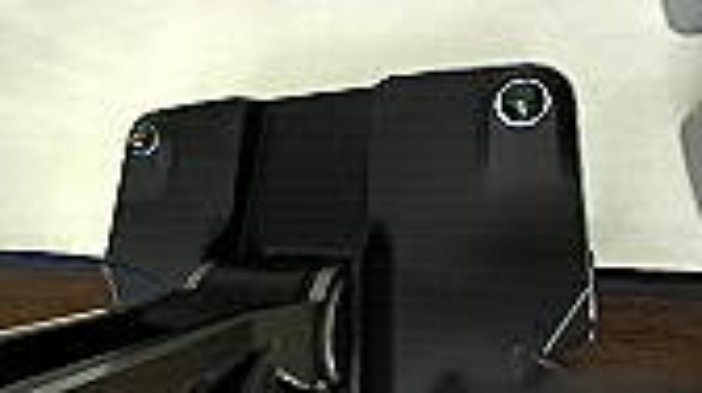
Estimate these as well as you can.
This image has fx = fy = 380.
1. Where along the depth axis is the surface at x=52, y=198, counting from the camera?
107.4 centimeters
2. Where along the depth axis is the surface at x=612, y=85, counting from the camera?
63.6 centimeters
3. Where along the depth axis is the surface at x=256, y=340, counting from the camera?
28.5 centimeters
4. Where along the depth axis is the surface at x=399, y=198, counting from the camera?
43.6 centimeters
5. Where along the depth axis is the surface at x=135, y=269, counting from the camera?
54.1 centimeters
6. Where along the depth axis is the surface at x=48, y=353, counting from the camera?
23.5 centimeters
